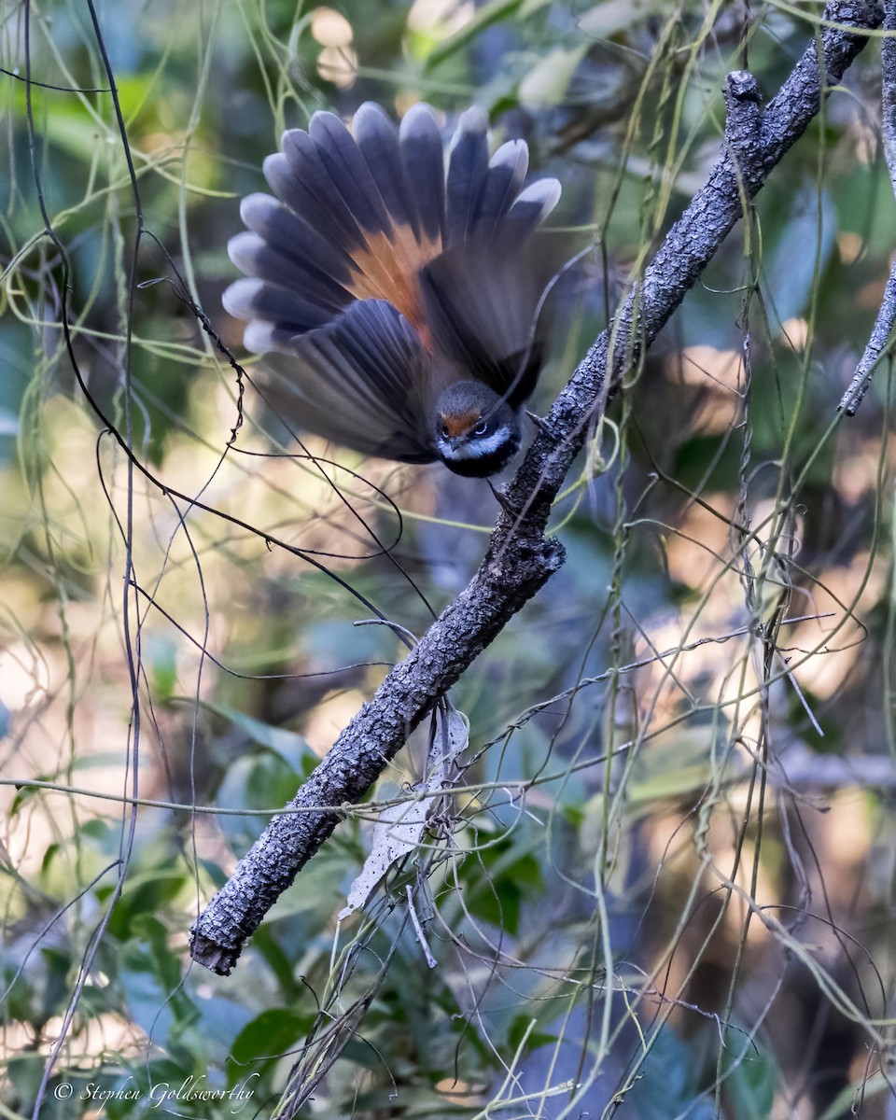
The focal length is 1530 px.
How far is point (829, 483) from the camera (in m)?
0.562
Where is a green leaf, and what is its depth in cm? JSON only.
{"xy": [269, 1036], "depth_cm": 43.7}
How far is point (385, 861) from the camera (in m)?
0.352
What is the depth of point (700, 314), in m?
0.543
